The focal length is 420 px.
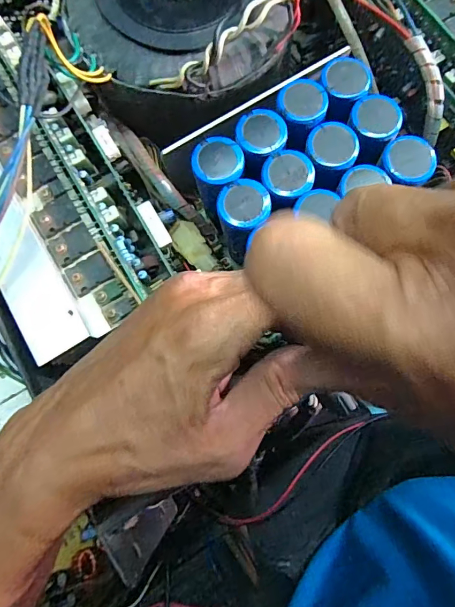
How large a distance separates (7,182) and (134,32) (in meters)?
0.152

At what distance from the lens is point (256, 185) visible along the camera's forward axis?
10.54 inches

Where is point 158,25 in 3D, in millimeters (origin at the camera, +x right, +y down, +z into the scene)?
(-48, -203, 292)

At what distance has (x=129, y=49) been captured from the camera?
0.974ft

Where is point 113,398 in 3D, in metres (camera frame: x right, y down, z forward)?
(-0.045, 0.037, 0.184)

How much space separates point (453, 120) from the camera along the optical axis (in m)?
0.283

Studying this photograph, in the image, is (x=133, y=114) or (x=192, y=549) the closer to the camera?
(x=133, y=114)

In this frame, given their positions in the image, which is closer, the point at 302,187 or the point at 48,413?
the point at 48,413

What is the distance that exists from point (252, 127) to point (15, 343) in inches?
7.81

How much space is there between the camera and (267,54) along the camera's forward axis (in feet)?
0.966

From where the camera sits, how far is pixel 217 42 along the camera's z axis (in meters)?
0.271

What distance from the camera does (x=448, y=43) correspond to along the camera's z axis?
0.277 m

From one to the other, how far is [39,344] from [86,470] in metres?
0.102

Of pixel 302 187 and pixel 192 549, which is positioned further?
pixel 192 549

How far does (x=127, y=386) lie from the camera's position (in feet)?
0.600

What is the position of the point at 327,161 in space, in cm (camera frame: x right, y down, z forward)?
(6.8, -9.5, 26.6)

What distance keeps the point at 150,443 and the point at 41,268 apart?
0.478 ft

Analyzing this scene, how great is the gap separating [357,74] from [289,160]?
0.080 m

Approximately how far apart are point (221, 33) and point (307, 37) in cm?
15.3

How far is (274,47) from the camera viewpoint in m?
0.294

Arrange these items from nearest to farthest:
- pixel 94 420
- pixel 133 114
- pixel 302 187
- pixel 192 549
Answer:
pixel 94 420 < pixel 302 187 < pixel 133 114 < pixel 192 549

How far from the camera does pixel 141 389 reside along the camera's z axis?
7.12 inches

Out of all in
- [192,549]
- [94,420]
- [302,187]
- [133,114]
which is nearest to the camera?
[94,420]
